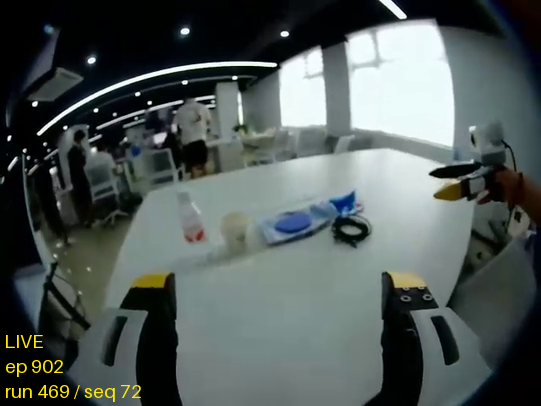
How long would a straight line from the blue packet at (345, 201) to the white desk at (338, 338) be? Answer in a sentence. The real-world distance between the blue packet at (345, 201) and the white desk at (338, 338) is approximately 43.6 cm.
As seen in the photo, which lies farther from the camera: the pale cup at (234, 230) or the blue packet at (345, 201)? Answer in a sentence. Between the blue packet at (345, 201) and the pale cup at (234, 230), the one that lies farther from the camera is the blue packet.
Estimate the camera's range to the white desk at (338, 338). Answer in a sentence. The white desk at (338, 338) lies at roughly 20.3 cm from the camera.
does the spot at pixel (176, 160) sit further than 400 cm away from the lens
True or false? false
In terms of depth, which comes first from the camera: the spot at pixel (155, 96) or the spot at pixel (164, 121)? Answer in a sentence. Of the spot at pixel (155, 96) and the spot at pixel (164, 121), the shallower in depth is the spot at pixel (164, 121).
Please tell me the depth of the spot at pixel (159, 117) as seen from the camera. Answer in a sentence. The range from the camera to the spot at pixel (159, 117) is 240.3 cm.
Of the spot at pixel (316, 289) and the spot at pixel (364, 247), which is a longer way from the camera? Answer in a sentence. Comparing how far the spot at pixel (316, 289) and the spot at pixel (364, 247) are from the camera, the farther is the spot at pixel (364, 247).
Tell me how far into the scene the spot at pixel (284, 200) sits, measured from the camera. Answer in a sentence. The scene depth at the spot at pixel (284, 200) is 67.6 cm.
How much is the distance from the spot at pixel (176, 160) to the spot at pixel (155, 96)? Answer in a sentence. distance from the spot at pixel (176, 160) to the spot at pixel (155, 96) is roughly 433.1 cm
